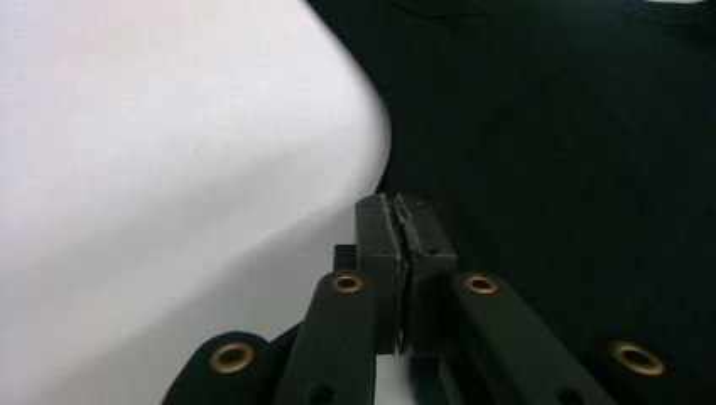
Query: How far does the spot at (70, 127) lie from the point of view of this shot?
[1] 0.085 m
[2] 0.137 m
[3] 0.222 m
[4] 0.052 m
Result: [2]
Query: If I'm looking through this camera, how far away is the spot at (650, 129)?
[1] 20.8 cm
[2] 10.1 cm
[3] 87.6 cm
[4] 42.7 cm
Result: [1]
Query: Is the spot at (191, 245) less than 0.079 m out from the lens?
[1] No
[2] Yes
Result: [1]
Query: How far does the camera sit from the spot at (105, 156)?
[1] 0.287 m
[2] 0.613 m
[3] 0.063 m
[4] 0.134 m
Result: [4]
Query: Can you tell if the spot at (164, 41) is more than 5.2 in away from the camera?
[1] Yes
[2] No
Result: [1]
